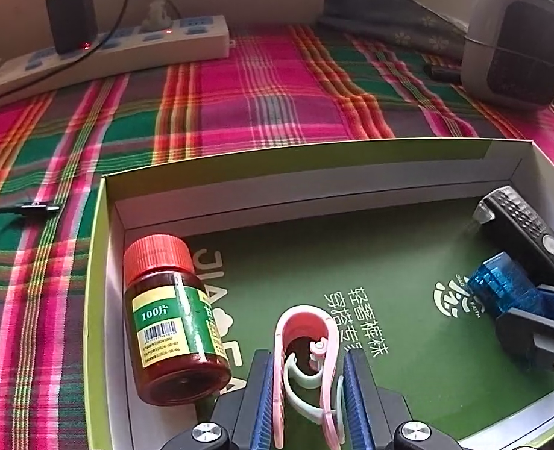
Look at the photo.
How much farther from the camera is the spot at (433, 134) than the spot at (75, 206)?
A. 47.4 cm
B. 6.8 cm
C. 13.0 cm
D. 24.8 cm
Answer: B
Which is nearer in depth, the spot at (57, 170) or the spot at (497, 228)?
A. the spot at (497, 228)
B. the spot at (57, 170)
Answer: A
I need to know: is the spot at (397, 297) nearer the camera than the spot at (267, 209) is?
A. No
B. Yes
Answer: B
